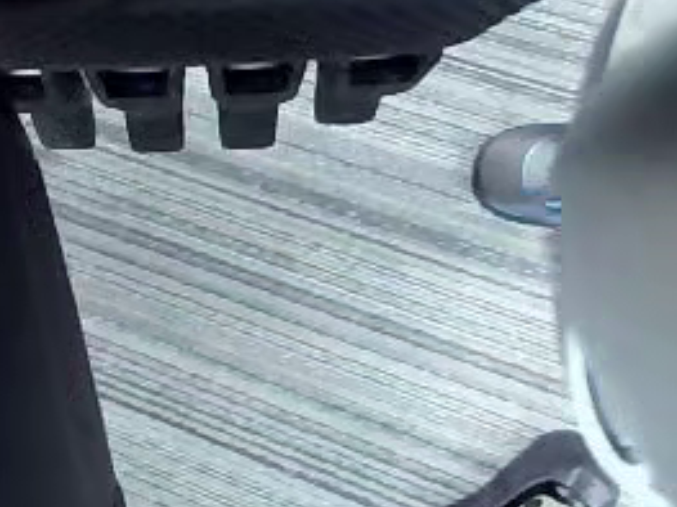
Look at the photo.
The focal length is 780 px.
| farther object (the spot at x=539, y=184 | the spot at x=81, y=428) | the spot at x=539, y=184 |
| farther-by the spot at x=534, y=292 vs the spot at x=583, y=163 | 48cm |
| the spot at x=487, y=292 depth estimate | 59cm |
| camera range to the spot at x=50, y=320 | 6cm |
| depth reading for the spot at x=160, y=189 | 58cm |
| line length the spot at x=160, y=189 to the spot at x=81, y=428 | 53cm |
